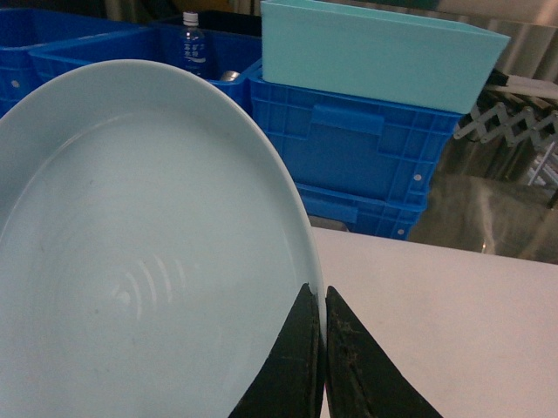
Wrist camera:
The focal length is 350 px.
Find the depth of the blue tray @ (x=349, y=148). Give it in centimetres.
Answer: 55 cm
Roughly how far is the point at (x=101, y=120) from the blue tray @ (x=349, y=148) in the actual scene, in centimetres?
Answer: 45 cm
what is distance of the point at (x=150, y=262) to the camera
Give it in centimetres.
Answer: 13 cm
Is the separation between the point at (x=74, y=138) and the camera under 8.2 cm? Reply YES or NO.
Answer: NO
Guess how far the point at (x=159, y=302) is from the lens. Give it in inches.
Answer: 5 in
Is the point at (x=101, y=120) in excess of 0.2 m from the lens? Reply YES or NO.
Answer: NO
